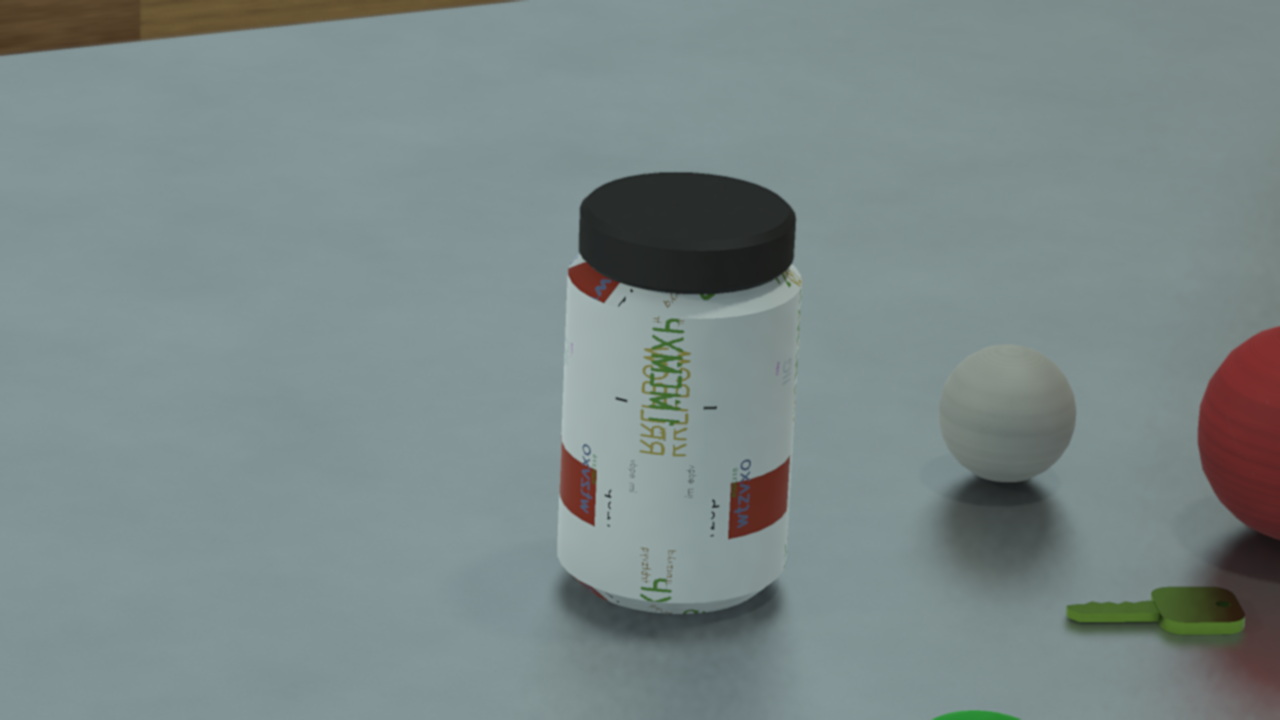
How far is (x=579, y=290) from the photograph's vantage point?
3.999ft

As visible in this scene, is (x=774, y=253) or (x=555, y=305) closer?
(x=774, y=253)

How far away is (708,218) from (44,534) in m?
0.209

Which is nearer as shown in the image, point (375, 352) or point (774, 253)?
point (774, 253)

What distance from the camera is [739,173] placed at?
1.575 metres

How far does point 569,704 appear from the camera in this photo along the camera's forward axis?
1.188m

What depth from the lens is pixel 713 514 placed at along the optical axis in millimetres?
1226

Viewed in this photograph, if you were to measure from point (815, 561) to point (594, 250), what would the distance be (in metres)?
0.122

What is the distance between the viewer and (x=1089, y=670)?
1219 millimetres

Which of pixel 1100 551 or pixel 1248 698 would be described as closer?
pixel 1248 698

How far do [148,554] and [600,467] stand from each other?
13.2 cm

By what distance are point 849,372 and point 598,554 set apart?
0.638ft

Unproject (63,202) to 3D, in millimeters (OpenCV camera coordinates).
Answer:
(-190, -52, 1520)

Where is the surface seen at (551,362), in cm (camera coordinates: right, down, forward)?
(-2.7, 0.1, 140.7)

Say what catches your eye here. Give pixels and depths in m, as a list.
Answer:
- ball [1007, 413]: 1.311 m

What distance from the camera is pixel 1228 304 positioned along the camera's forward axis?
1477 mm

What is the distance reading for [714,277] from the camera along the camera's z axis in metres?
1.203

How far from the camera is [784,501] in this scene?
1.246 metres
